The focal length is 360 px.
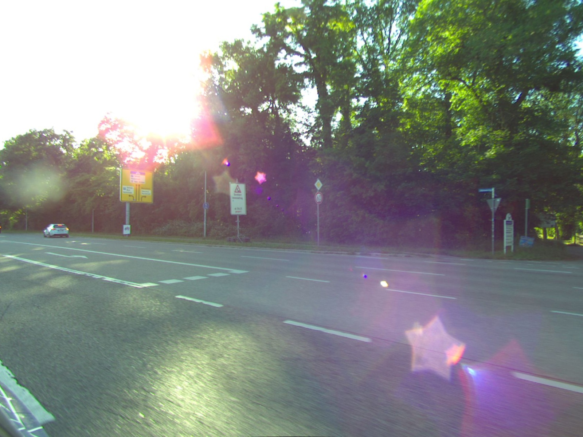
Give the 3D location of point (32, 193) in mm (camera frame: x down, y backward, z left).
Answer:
(-3947, -60668, 42999)

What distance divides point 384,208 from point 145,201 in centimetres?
2466

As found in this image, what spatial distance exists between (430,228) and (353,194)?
4829 millimetres

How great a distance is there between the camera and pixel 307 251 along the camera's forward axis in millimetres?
18094

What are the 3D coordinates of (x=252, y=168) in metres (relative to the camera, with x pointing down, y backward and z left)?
(-3.53, -26.50, 2.83)

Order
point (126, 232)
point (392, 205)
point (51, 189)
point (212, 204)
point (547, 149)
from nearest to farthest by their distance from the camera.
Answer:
point (392, 205) < point (547, 149) < point (212, 204) < point (126, 232) < point (51, 189)

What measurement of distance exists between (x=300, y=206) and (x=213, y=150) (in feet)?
35.8

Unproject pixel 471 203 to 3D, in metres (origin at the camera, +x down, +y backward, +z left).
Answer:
(-0.84, -21.13, -10.50)

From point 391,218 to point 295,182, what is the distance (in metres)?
12.7

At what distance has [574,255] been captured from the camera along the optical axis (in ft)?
63.3

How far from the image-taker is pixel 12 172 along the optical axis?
208 feet

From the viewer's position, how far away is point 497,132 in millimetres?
22195

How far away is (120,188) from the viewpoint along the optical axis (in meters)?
41.9

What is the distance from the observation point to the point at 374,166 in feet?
67.2

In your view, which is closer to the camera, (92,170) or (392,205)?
(392,205)

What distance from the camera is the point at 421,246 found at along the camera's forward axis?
20.8m

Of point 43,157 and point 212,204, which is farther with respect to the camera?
point 43,157

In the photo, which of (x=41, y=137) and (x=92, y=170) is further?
(x=41, y=137)

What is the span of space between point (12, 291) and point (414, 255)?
14314mm

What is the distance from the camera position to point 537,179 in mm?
20982

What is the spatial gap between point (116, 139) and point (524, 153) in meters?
54.7

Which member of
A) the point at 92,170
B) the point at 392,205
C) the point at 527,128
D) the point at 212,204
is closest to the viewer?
the point at 392,205

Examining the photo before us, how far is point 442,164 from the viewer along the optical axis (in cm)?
2182
